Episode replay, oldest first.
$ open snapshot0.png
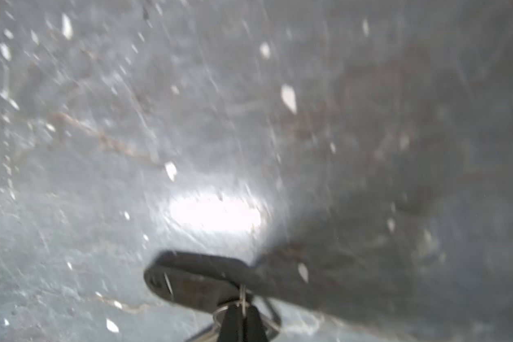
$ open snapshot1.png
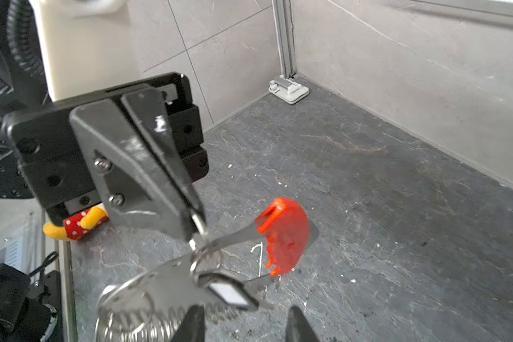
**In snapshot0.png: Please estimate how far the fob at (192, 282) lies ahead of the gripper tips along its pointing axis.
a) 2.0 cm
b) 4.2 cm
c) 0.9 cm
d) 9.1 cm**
a

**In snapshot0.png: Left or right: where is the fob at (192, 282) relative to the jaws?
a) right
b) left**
b

